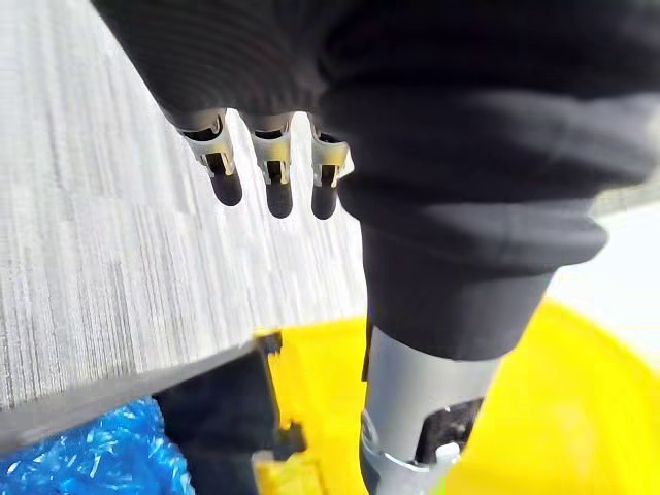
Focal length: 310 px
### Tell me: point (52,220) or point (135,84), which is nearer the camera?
point (52,220)

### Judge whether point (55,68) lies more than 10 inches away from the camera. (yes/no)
yes

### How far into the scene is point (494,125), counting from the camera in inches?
1.8 inches

